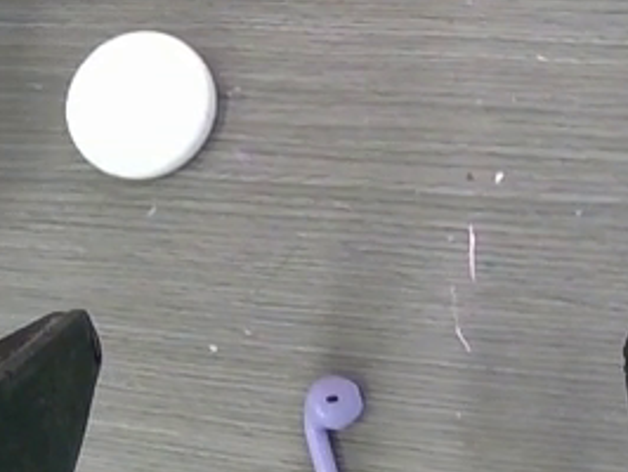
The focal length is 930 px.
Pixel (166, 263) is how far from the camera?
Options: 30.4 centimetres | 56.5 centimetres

30.4 centimetres

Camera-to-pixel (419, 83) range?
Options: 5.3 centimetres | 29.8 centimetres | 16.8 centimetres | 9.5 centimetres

29.8 centimetres

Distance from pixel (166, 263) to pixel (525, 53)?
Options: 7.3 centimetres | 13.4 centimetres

13.4 centimetres

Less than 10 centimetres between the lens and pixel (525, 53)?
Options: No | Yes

No

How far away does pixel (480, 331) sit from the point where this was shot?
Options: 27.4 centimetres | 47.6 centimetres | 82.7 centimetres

27.4 centimetres

